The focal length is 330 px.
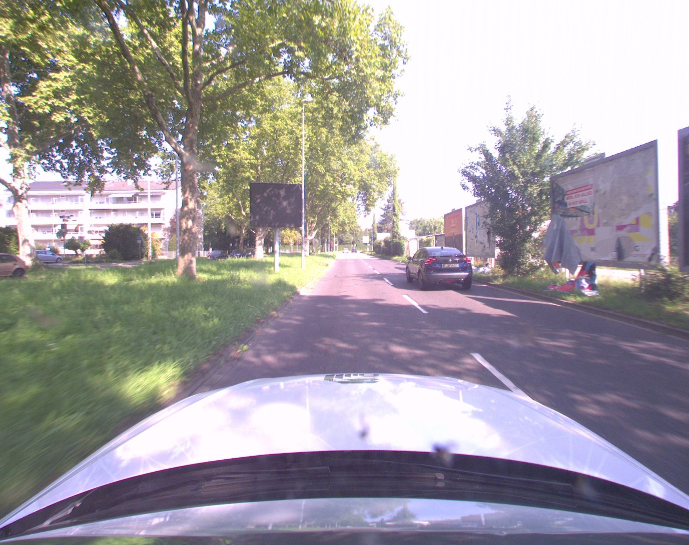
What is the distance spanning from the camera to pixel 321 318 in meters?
7.33

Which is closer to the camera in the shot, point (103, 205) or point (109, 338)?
point (109, 338)

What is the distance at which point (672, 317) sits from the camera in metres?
5.88

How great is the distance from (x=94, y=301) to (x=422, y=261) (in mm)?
8694

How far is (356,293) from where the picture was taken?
36.4ft

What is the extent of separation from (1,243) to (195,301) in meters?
28.8

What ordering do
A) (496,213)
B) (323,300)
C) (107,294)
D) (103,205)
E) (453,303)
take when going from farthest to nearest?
(103,205)
(496,213)
(323,300)
(453,303)
(107,294)

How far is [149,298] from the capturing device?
6888 millimetres

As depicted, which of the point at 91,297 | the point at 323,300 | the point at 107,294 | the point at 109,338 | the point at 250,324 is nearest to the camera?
the point at 109,338

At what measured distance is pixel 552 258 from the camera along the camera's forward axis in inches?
401

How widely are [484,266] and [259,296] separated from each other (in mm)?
11616

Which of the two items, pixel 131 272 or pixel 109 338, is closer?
pixel 109 338

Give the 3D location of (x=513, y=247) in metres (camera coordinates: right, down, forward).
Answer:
(6.25, -0.94, 12.34)

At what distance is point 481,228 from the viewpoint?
16.4m

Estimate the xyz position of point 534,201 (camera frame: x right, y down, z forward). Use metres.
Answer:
(6.38, -2.37, 11.09)

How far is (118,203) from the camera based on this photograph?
60.9 meters

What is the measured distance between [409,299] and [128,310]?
6717mm

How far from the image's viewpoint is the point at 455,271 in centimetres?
1086

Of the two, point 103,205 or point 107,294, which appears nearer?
point 107,294

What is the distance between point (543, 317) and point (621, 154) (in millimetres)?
4710

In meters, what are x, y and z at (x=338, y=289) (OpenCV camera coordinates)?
(-0.20, 0.59, 12.15)

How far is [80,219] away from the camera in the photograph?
6243cm

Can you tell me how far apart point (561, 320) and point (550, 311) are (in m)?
0.93
